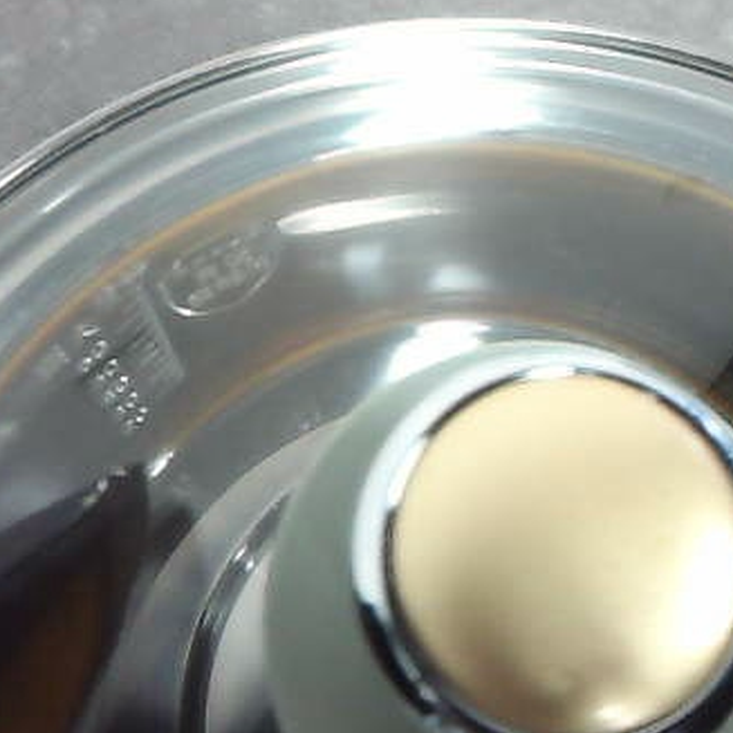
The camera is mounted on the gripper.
what in-plane offset gets the end effector aligned with the lid at (314,218) in the wrist cam view
(in m) Answer in a sentence.
The planar move that aligns the end effector with the lid at (314,218) is 0.038 m left and 0.011 m up.
Determine if the end effector, advanced 0.07 m along its pointing direction, would still be short of the lid at (314,218). Reply YES or NO.
YES
